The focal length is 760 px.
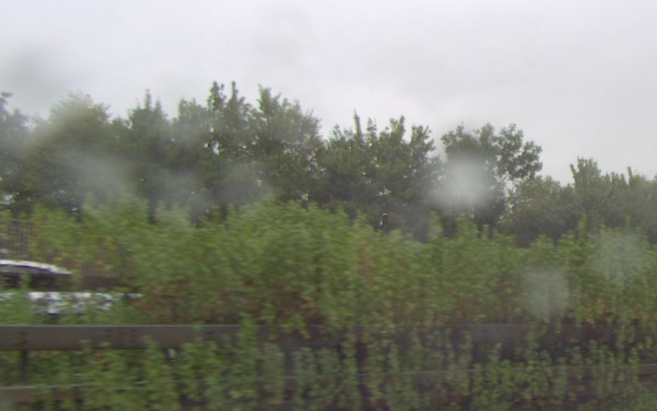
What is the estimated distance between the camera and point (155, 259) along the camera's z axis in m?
6.65

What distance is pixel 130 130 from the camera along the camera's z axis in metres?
28.9

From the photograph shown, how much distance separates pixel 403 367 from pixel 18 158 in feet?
84.2

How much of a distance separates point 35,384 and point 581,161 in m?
34.6

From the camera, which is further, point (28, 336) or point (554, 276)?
point (554, 276)

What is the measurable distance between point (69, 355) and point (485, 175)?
89.0ft

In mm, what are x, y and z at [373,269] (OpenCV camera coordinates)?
(410, 552, 6879)

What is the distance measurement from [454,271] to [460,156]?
24670 millimetres

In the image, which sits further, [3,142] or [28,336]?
[3,142]

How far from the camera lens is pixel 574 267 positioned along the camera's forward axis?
775 cm

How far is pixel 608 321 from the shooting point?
776 cm

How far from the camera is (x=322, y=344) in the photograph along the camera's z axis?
6314 mm

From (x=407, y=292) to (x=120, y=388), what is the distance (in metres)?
2.55

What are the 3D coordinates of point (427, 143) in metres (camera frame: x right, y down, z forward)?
(4.04, -2.44, 31.05)

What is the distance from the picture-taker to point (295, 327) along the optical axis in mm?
6415

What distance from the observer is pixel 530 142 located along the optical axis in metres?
31.7

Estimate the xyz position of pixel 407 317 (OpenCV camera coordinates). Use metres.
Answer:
(0.71, 0.97, 6.90)

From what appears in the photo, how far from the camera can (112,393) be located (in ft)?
18.4

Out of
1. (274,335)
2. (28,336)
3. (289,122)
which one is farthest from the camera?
(289,122)

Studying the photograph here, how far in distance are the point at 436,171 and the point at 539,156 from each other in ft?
14.4

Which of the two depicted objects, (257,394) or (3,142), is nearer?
(257,394)

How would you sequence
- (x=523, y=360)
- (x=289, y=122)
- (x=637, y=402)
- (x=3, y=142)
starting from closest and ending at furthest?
(x=523, y=360) → (x=637, y=402) → (x=3, y=142) → (x=289, y=122)

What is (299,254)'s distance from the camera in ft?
21.4
